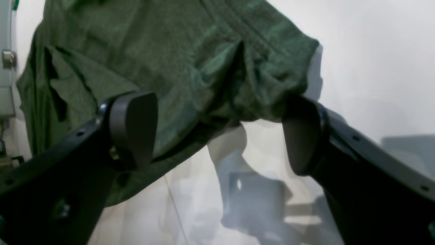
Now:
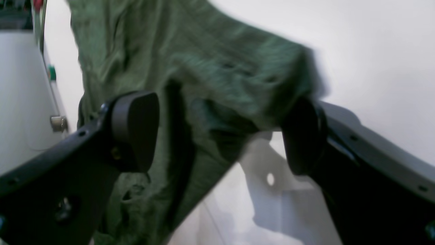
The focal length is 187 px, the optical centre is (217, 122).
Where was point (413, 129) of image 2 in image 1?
hidden
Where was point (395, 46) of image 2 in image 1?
[357, 99]
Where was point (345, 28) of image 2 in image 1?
[328, 72]
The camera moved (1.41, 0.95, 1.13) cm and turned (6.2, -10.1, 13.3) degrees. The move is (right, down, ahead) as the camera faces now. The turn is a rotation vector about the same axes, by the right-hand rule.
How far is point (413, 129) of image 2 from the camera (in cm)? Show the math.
Match in image 1: hidden, so can't triangulate
Estimated depth ≈ 7.3 cm
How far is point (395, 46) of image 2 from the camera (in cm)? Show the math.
Match in image 1: (357, 99)
Lens distortion: small
Corrected for the turn = (357, 99) rotated by (-6.2, 10.1, -13.3) degrees = (404, 77)
Disparity in y = 77 - 46 = 31 px
Pixels from centre = 77 - 122 = -45 px
Depth = (focal length · move down - pixels from centre · move ahead) / disparity = (187 · 0.95 - (-45) · 1.13) / 31 = (177.65 - (-50.85)) / 31 = 228.5 / 31 = 7.4 cm
